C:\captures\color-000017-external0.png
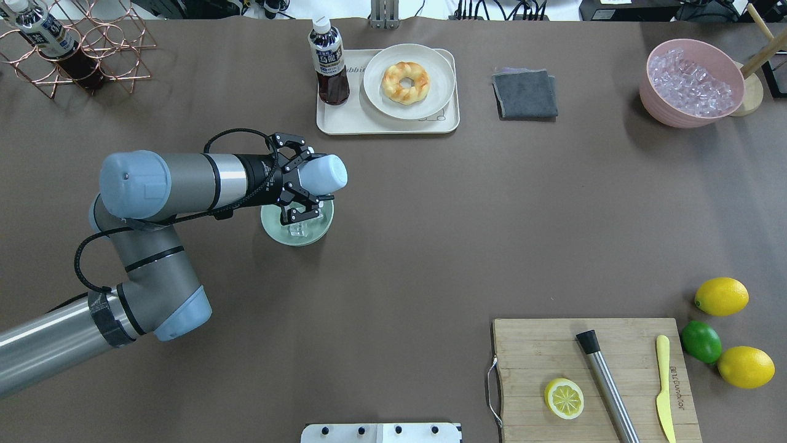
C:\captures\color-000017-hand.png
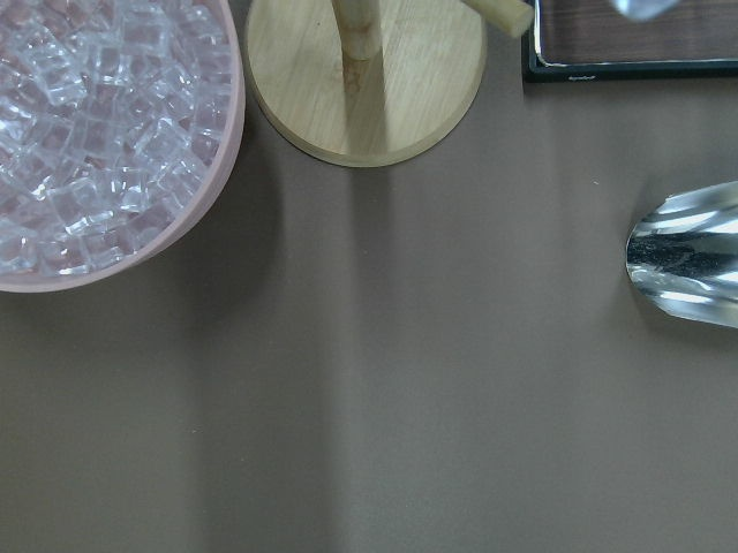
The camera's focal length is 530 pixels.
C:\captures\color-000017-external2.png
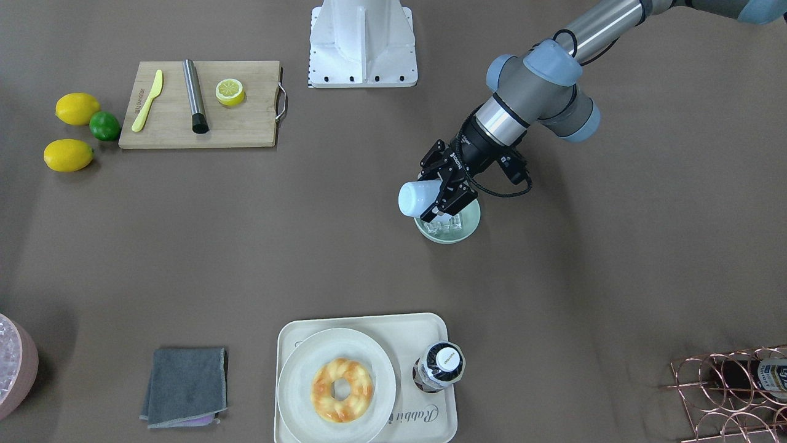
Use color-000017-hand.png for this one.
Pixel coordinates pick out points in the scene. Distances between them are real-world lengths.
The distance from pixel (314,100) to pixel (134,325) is nineteen centimetres.
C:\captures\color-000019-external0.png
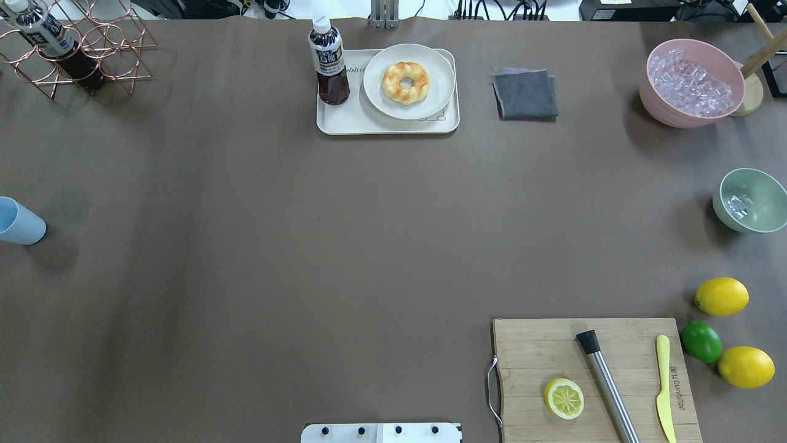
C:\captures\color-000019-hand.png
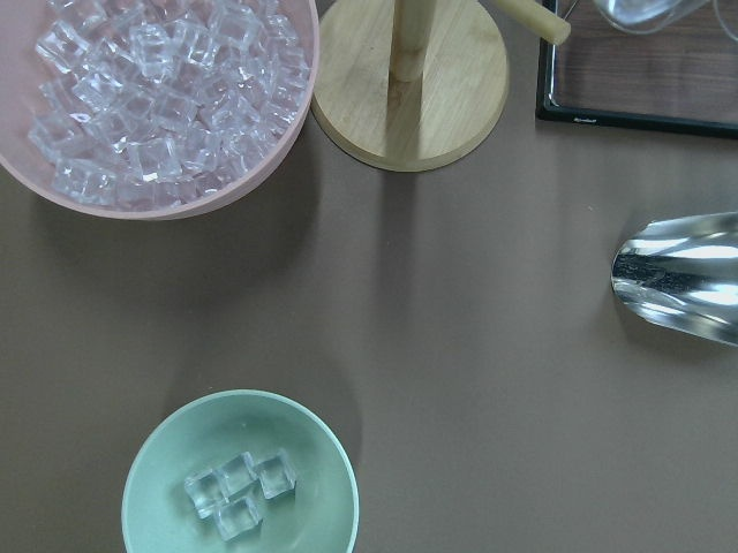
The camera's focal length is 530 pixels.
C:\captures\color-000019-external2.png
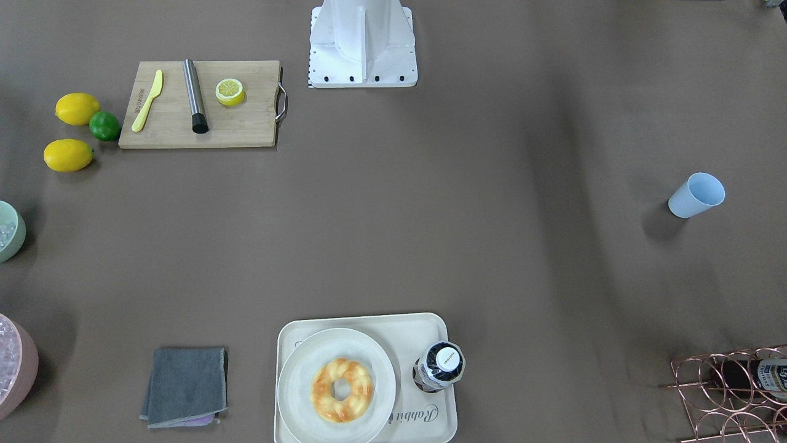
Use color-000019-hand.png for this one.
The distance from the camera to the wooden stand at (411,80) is thirty-nine centimetres.
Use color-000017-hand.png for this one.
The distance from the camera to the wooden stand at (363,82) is thirty-three centimetres.
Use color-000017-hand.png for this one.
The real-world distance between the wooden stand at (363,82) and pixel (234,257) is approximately fourteen centimetres.
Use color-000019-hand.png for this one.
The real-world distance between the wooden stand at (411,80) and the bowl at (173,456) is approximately thirty centimetres.
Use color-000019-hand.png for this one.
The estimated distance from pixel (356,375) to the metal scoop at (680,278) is twenty-three centimetres.
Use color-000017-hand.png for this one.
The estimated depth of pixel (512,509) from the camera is thirty-four centimetres.
